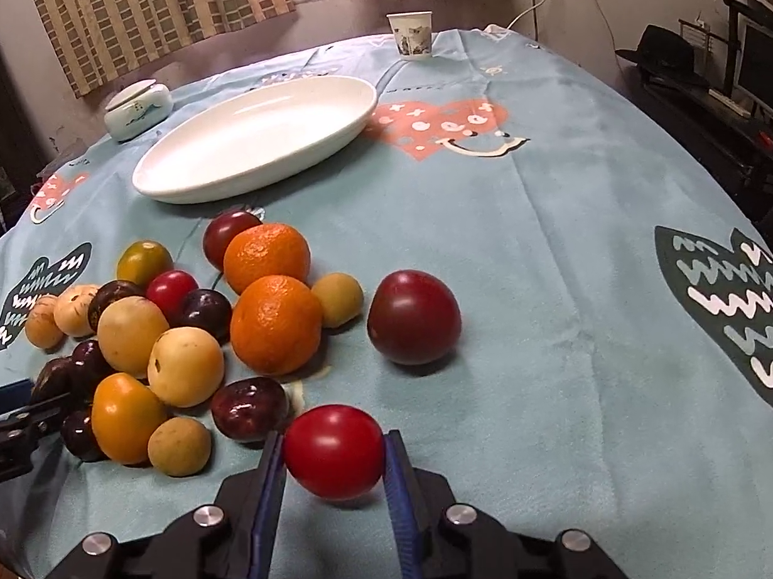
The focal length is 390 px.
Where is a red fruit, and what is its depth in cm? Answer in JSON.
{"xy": [333, 446], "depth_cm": 10.8}
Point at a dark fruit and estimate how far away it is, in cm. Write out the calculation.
Location: (252, 406)
Edges: (241, 379), (259, 441)
Span in pixels = sqrt((259 - 241)^2 + (441 - 379)^2) = 65 px
Actual span ≈ 2.7 cm
Depth = focal length * actual span / span in pixels = 390 * 2.7 / 65 = 16.2 cm
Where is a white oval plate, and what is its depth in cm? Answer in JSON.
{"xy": [266, 135], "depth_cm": 35.9}
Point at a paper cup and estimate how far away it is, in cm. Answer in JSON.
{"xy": [412, 27], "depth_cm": 42.9}
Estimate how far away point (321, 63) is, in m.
0.543
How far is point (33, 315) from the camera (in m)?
0.222
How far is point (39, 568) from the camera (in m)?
0.127
